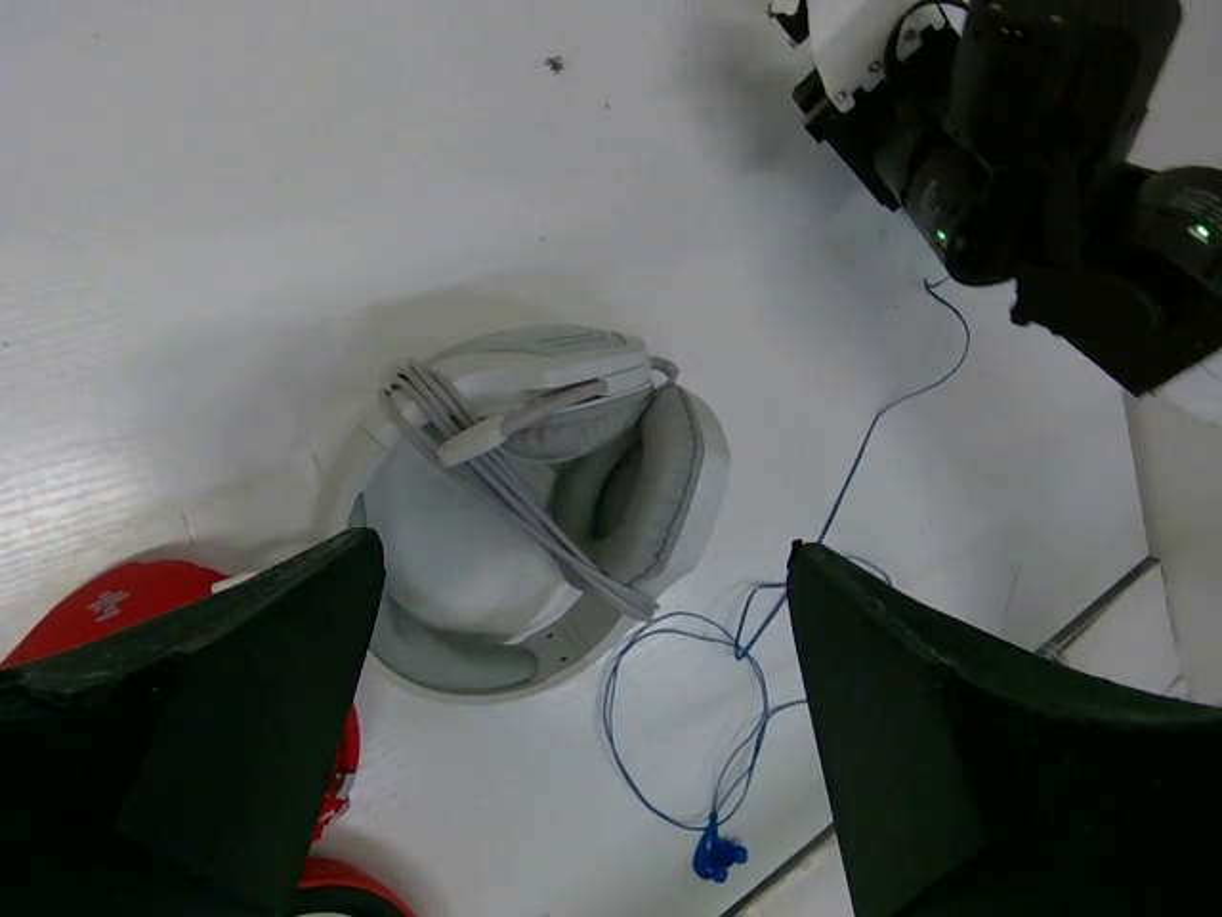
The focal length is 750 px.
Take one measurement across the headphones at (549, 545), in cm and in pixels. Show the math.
Actual span ≈ 17.3 cm
Edges: (459, 347), (600, 656)
Apparent span = √((600 - 459)² + (656 - 347)²) = 340 px
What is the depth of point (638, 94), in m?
0.457
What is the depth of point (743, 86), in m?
0.497
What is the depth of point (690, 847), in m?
0.493
